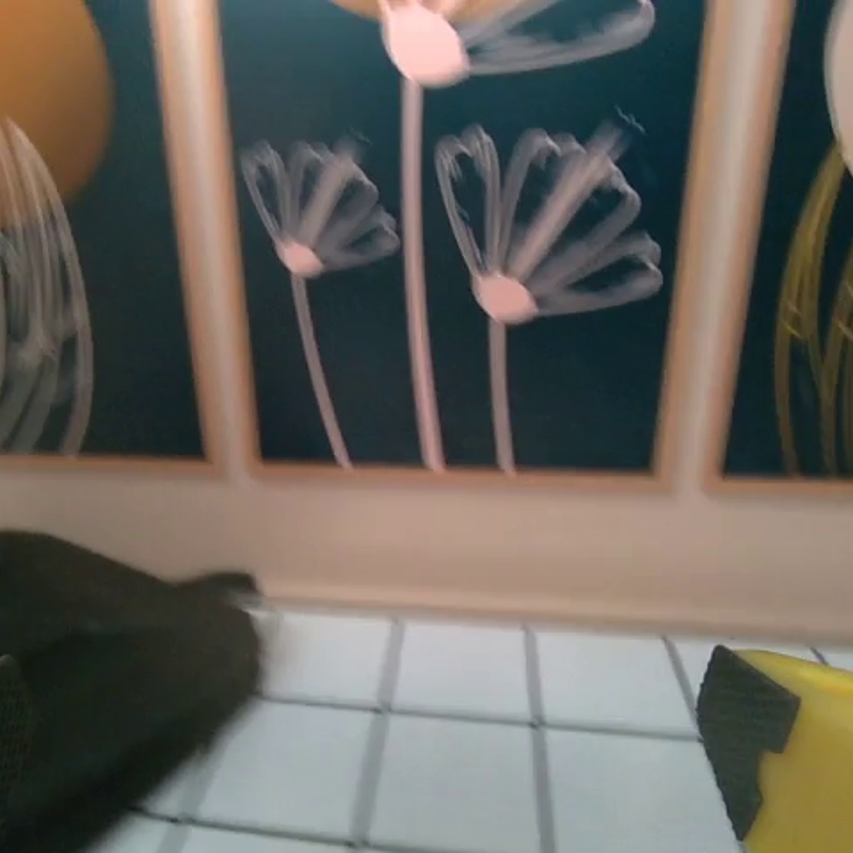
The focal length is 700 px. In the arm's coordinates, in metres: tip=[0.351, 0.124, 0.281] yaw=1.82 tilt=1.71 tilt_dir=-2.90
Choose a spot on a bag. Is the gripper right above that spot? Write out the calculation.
Bag: pixel (141, 665)
Where the gripper would land: below the picture
Gap right in the picture ~ -0.144 m
Gap up in the picture ~ 0.289 m
Picture right, in the arm's axes = (cos(yaw), sin(yaw)) = (cos(1.82), sin(1.82)) = (-0.247, 0.969)
Picture up, in the arm's axes = (-sin(yaw), cos(yaw)) = (-0.969, -0.247)
Move = gap right * picture right + gap up * picture up = -0.144 * (-0.247, 0.969) + 0.289 * (-0.969, -0.247) = (-0.244, -0.211) m
Target = tip + move = (0.351, 0.124) + (-0.244, -0.211) = (0.107, -0.087) m
Distance to move = sqrt((-0.244)**2 + (-0.211)**2) = 0.323 m
Lined up (within 0.02 m)? 0.323 >= 0.02, so no
